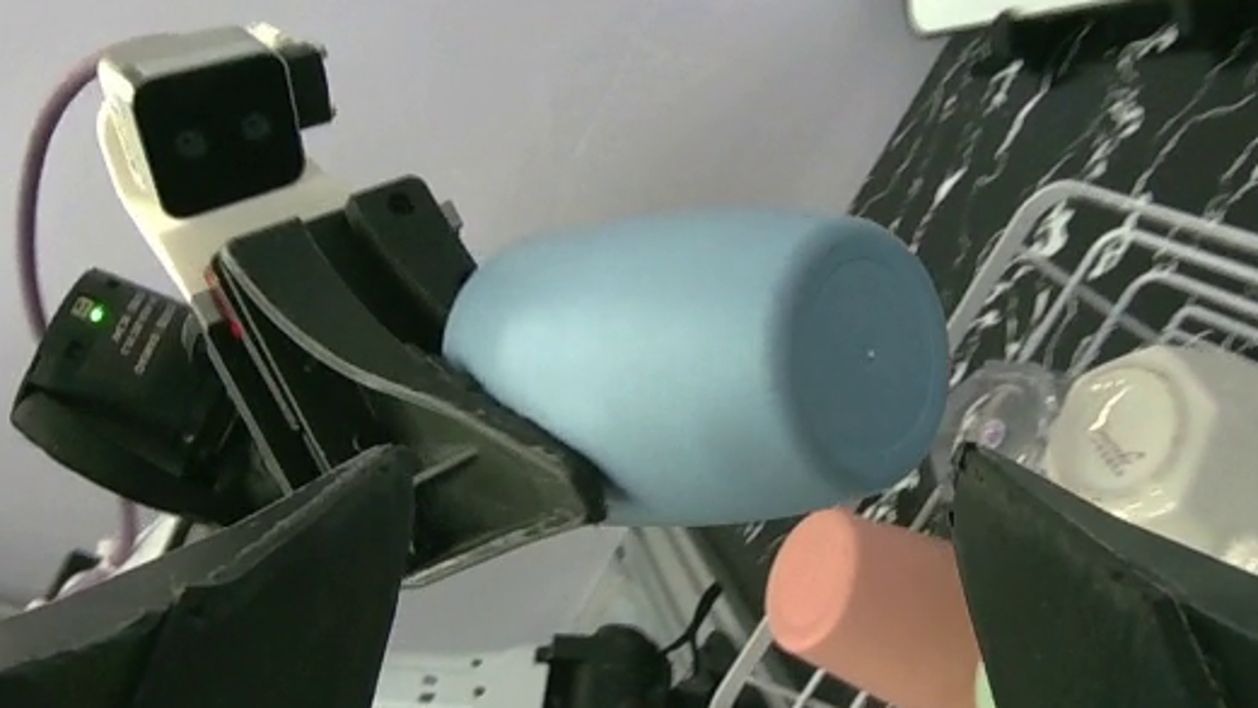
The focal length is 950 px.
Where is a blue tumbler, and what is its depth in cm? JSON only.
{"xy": [742, 363], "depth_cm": 16.5}
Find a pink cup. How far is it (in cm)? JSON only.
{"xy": [865, 600], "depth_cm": 35.9}
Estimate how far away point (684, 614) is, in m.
0.734
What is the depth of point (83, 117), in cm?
64.2
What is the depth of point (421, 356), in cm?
22.3
